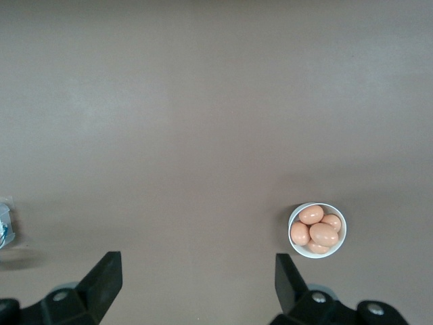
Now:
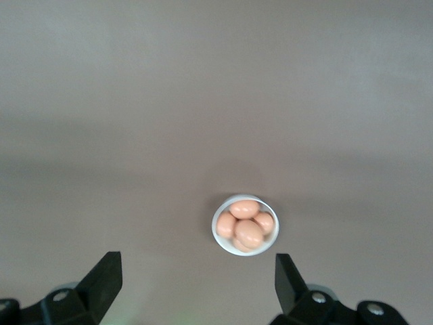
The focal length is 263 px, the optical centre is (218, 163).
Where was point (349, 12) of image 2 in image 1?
[354, 36]
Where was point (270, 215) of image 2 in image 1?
[336, 215]
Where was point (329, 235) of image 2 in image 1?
[391, 222]
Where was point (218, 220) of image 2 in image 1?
[291, 230]
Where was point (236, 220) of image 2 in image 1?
[307, 226]
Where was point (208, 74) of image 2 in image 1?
[253, 110]
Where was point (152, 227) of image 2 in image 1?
[232, 253]
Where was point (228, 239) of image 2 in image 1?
[303, 245]
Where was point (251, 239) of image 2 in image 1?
[328, 238]
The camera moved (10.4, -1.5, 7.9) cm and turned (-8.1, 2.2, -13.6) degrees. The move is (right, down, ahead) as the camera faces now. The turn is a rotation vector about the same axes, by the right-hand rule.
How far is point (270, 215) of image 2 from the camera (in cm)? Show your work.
Same point in image 1: (336, 215)
Lens distortion: small
Without the rotation = (336, 215) rotated by (8.1, -2.2, 13.6) degrees = (311, 201)
Disparity in x = 311 - 270 = 41 px
Pixels from centre = 311 - 218 = 93 px
Depth = (focal length * move right - pixels from centre * move ahead) / disparity = (263 * 10.4 - 93 * 7.9) / 41 = (2735.2 - 734.7) / 41 = 2000.5 / 41 = 48.8 cm
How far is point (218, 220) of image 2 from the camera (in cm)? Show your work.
Same point in image 1: (291, 230)
Lens distortion: small
Without the rotation = (291, 230) rotated by (8.1, -2.2, 13.6) degrees = (266, 205)
Disparity in x = 266 - 218 = 48 px
Pixels from centre = 266 - 218 = 48 px
Depth = (focal length * move right - pixels from centre * move ahead) / disparity = (263 * 10.4 - 48 * 7.9) / 48 = (2735.2 - 379.2) / 48 = 2356 / 48 = 49.1 cm
